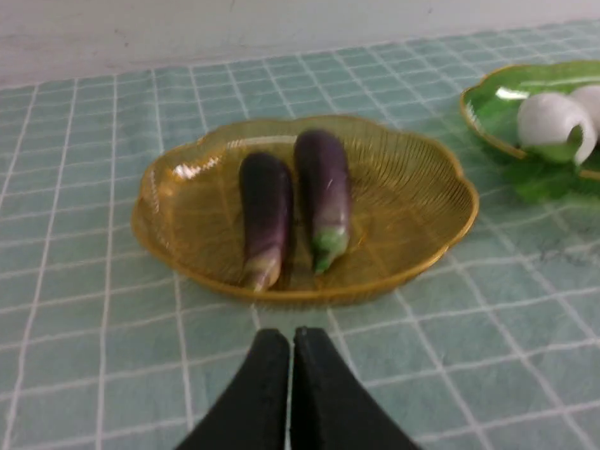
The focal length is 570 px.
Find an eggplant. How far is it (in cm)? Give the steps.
Pixel: (266, 187)
Edges: (244, 221), (293, 220)
Span in pixels = √((293 − 244)² + (221 − 220)²) = 49 px
Actual span ≈ 3.4 cm
Depth = focal length × actual span ÷ span in pixels = 570 × 3.4 ÷ 49 = 39.6 cm
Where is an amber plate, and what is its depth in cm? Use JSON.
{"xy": [416, 203], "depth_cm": 45.0}
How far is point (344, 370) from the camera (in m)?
0.096
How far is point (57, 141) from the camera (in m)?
0.583
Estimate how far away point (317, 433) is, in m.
0.080
